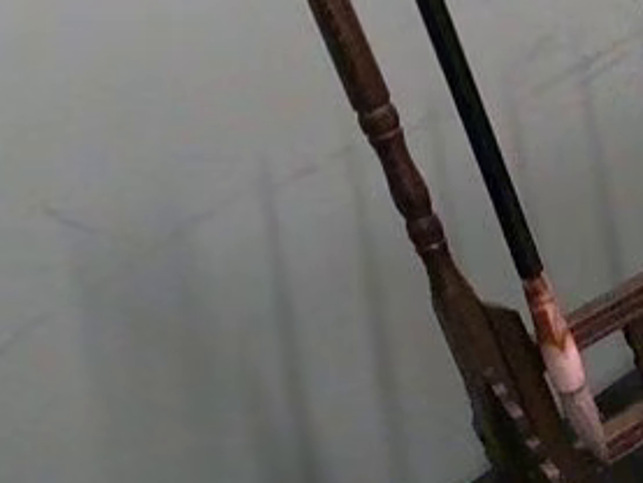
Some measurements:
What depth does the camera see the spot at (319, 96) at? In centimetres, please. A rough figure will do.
31 centimetres.
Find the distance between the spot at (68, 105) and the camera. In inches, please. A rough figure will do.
Depth: 12 inches.
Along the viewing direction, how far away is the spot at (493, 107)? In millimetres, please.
Close to 329 millimetres.
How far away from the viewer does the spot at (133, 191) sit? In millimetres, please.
Estimated at 303 millimetres.
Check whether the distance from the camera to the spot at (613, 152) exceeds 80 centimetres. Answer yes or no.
no
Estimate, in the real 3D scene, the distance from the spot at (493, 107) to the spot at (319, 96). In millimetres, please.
It's about 66 millimetres.
